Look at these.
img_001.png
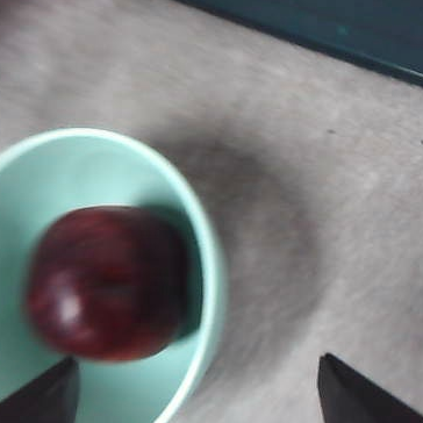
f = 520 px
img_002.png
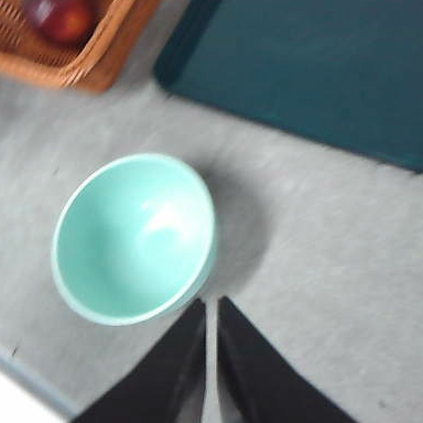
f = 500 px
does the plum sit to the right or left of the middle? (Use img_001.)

left

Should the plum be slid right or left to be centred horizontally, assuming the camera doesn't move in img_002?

right

